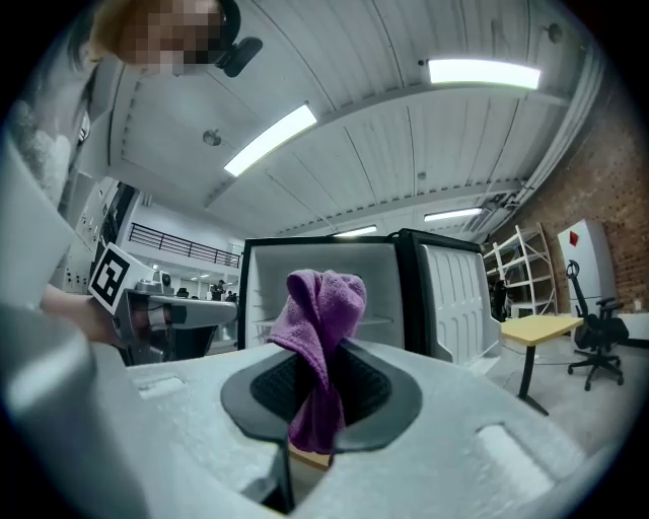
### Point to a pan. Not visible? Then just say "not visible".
not visible

